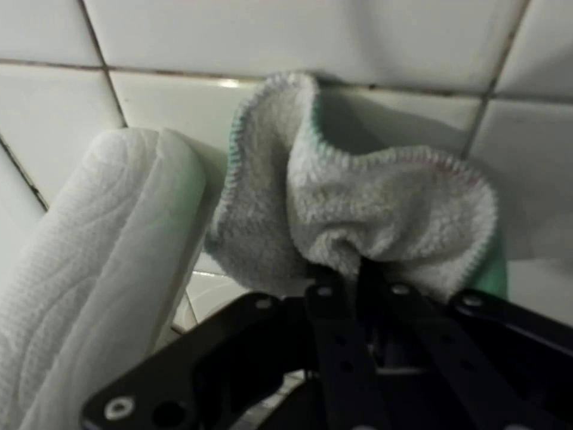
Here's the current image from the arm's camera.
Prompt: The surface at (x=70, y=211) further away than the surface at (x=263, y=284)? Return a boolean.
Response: False

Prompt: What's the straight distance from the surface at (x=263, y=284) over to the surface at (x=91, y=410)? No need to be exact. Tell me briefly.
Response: I'd say 8 cm.

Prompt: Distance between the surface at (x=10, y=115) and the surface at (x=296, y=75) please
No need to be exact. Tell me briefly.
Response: About 11 cm, straight-line.

